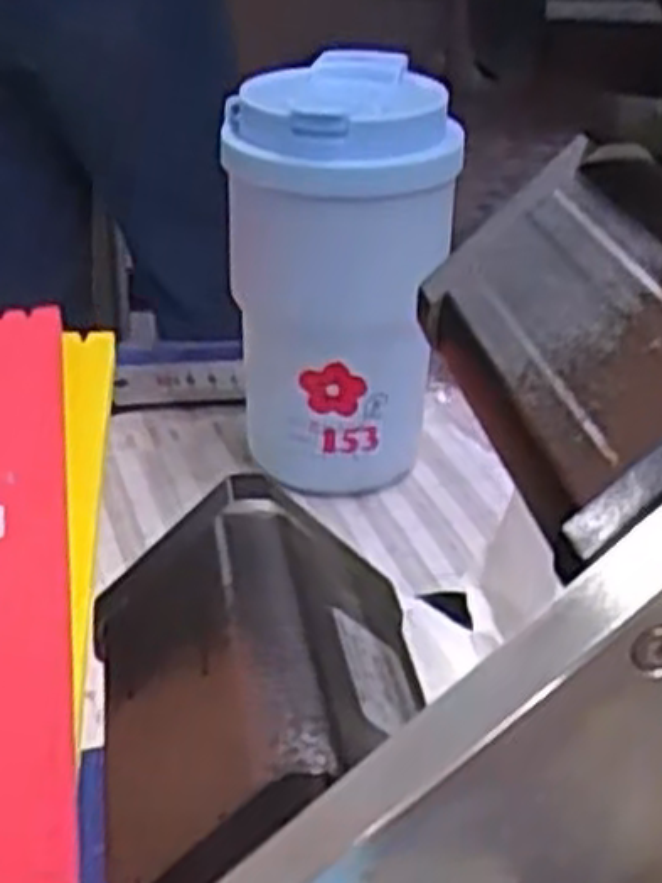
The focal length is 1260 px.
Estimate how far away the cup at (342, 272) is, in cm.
48.7
